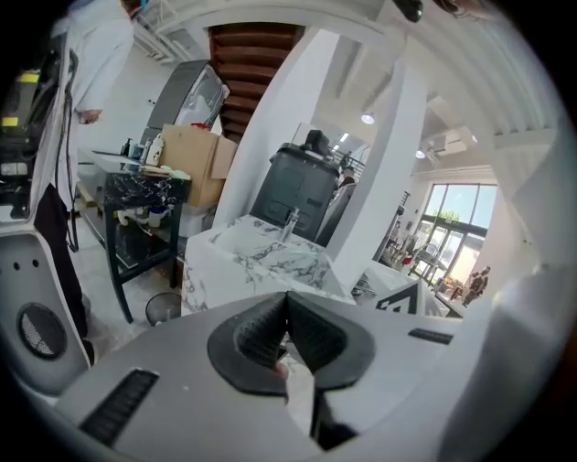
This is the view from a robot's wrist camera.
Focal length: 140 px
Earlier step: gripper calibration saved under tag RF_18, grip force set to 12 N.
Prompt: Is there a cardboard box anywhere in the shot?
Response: Yes, there's an open brown cardboard box on the left side.

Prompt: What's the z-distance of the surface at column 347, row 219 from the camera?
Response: 80.5 centimetres, roughly.

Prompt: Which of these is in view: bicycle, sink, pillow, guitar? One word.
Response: Sink

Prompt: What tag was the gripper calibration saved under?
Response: RF_18

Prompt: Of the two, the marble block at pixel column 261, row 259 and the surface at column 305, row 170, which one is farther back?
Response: The more distant is the surface at column 305, row 170.

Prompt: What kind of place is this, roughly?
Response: It's a bright indoor room with white walls, exposed ceiling beams and big windows at the far end.

